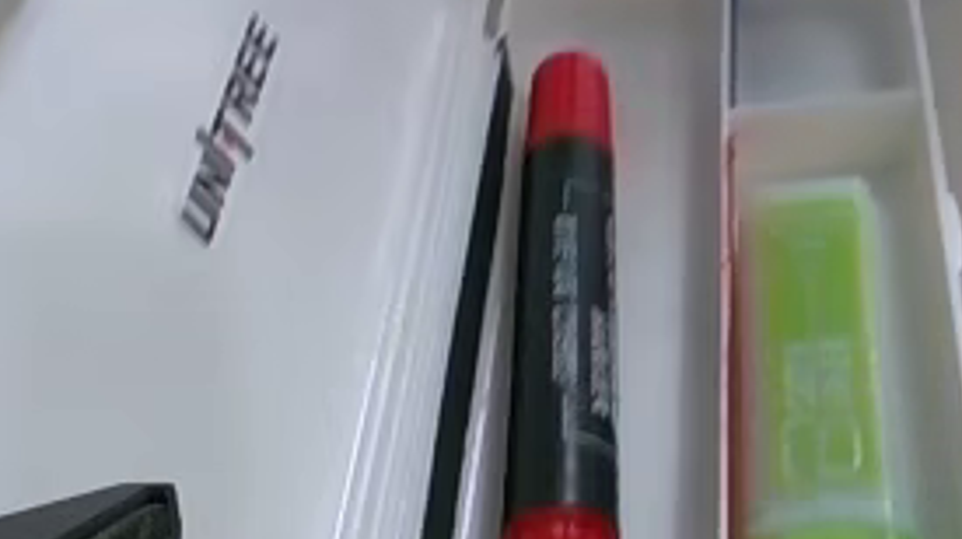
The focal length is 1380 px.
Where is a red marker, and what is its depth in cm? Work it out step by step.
Pixel: (561, 316)
Endpoints: (515, 323), (613, 323)
Size in pixels = 613 - 515 = 98 px
Real size ≈ 1.8 cm
Depth = focal length × real size / size in pixels = 1380 × 1.8 / 98 = 25.3 cm
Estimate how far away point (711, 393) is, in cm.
24.8
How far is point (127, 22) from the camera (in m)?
0.228
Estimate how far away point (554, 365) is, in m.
0.244
